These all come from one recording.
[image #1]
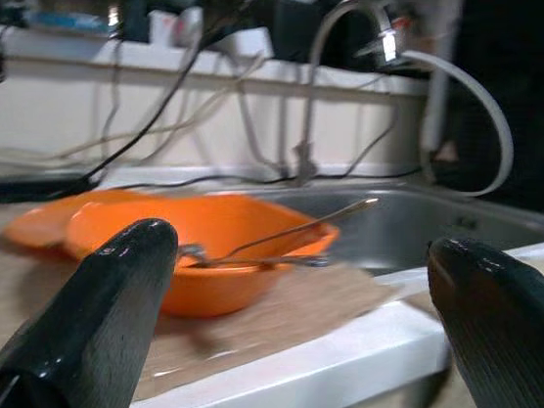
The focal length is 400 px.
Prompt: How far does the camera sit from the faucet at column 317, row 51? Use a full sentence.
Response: Seen from the camera, the faucet at column 317, row 51 lies at a depth of 73.9 cm.

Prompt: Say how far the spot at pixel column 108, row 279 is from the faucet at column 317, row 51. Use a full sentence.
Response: The faucet at column 317, row 51 lies at a distance from the spot at pixel column 108, row 279 of about 74.1 cm.

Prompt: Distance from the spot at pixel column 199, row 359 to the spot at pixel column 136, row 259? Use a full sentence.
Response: The straight-line distance between the spot at pixel column 136, row 259 and the spot at pixel column 199, row 359 is 16.9 cm.

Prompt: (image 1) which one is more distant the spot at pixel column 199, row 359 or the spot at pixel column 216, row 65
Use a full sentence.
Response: Ranking the spot at pixel column 199, row 359 and the spot at pixel column 216, row 65 by depth, the farther comes out as the spot at pixel column 216, row 65.

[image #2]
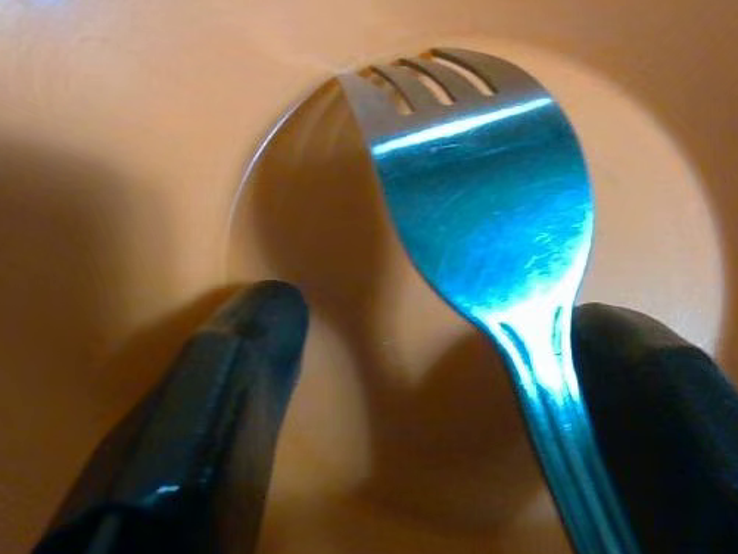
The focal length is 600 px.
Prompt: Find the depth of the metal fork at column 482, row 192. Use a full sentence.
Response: The depth of the metal fork at column 482, row 192 is 8.9 cm.

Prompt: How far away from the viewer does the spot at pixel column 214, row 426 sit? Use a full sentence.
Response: From the viewpoint of this photo, the spot at pixel column 214, row 426 is 6.5 cm away.

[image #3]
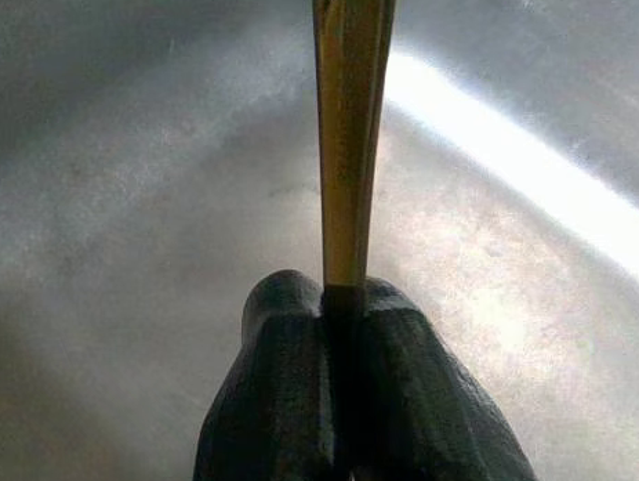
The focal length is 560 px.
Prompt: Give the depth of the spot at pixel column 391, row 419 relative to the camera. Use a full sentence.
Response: From where the picture was taken, the spot at pixel column 391, row 419 is about 6.3 cm away.

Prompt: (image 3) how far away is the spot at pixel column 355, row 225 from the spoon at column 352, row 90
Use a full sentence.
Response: Measured point to point, the spoon at column 352, row 90 and the spot at pixel column 355, row 225 are 1.7 cm apart.

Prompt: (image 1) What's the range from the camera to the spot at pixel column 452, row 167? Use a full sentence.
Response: The depth of the spot at pixel column 452, row 167 is 83.8 cm.

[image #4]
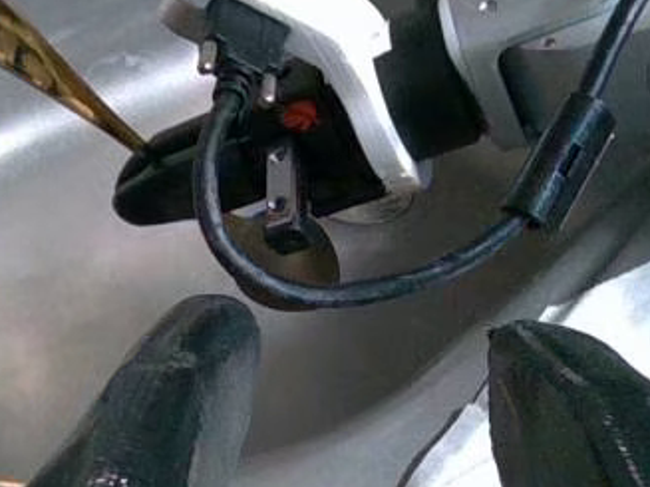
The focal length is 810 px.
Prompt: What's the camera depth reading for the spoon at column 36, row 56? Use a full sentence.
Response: The spoon at column 36, row 56 lies at roughly 24.9 cm from the camera.

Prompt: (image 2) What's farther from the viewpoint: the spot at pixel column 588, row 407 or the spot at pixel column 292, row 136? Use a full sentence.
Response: Of the spot at pixel column 588, row 407 and the spot at pixel column 292, row 136, the one sitting further away is the spot at pixel column 292, row 136.

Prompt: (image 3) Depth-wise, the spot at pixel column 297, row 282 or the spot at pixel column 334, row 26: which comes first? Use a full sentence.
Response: The nearer to the camera, of the spot at pixel column 297, row 282 and the spot at pixel column 334, row 26, is the spot at pixel column 334, row 26.

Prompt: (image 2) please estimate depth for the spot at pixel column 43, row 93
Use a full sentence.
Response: The camera sees the spot at pixel column 43, row 93 at a depth of 10.1 cm.

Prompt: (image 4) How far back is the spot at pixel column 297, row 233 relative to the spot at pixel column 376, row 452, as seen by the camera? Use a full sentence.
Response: From the viewpoint, the spot at pixel column 297, row 233 is farther than the spot at pixel column 376, row 452 by approximately 7.8 cm.

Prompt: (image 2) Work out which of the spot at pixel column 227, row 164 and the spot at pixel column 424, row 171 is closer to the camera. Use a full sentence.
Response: Between the spot at pixel column 424, row 171 and the spot at pixel column 227, row 164, the nearer to the camera turns out to be the spot at pixel column 424, row 171.

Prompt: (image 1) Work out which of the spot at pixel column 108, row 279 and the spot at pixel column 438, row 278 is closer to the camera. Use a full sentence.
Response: Measured from the camera, the closer of the spot at pixel column 108, row 279 and the spot at pixel column 438, row 278 is the spot at pixel column 108, row 279.

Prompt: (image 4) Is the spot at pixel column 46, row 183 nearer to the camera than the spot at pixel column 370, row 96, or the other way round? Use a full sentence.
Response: The nearer to the camera, of the spot at pixel column 370, row 96 and the spot at pixel column 46, row 183, is the spot at pixel column 370, row 96.

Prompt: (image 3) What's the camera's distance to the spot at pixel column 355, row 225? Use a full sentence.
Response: The camera sees the spot at pixel column 355, row 225 at a depth of 7.2 cm.

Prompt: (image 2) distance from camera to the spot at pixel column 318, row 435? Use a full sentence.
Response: Seen from the camera, the spot at pixel column 318, row 435 lies at a depth of 10.9 cm.

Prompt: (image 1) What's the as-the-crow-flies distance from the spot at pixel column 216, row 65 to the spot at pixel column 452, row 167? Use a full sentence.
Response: A string stretched from the spot at pixel column 216, row 65 to the spot at pixel column 452, row 167 would measure 52.6 cm.

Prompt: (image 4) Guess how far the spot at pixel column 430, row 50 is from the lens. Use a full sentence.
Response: The camera sees the spot at pixel column 430, row 50 at a depth of 24.2 cm.

